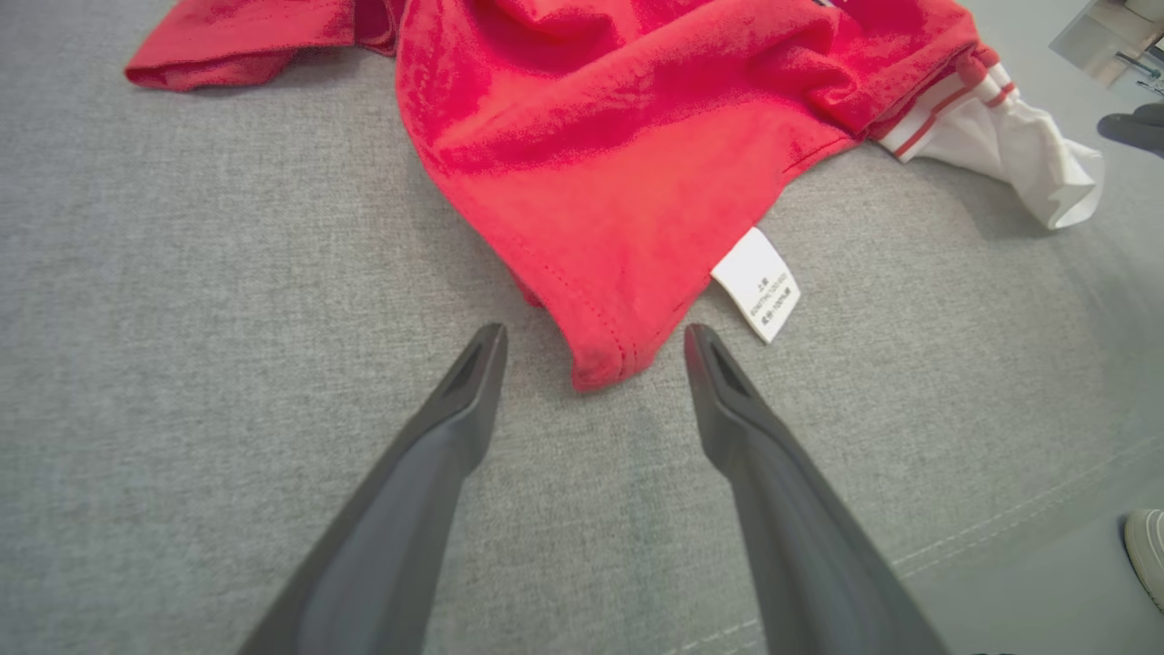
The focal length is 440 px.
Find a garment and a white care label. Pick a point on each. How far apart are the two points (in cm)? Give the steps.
Garment: at (620, 121), depth ≈ 16.1 cm
White care label: at (753, 274), depth ≈ 14.6 cm
Offset across the image ≈ 7.1 cm
Depth offset = 16.1 - 14.6 = 1.5 cm
Straight-line distance = sqrt(offset across the image^2 + depth offset^2) = sqrt(7.1^2 + 1.5^2) = 7.3 cm
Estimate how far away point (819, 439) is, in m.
0.141
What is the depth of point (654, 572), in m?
0.117
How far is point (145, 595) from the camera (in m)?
0.089
